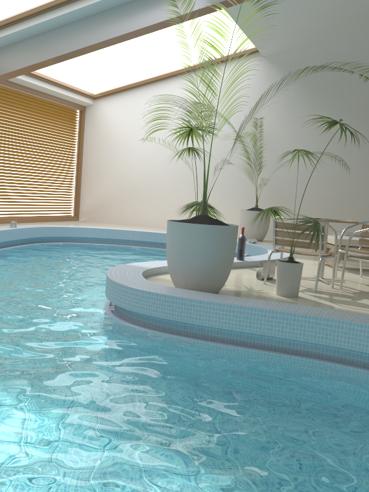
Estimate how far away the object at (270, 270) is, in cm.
653.0
